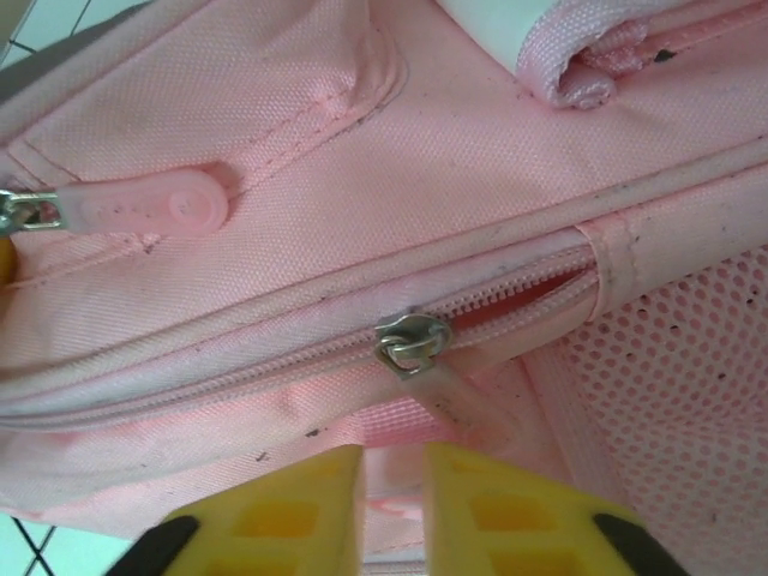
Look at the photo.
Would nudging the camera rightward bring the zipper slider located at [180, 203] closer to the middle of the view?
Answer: no
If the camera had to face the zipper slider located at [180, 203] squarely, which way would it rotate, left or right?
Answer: left
